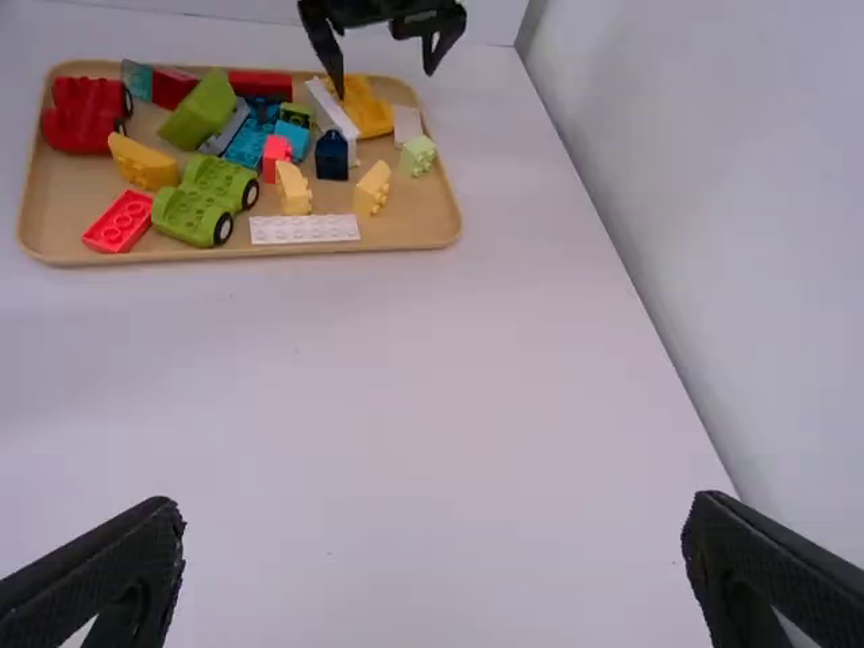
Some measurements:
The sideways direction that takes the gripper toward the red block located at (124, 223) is left.
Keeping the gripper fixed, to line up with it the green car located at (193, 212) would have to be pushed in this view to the right.
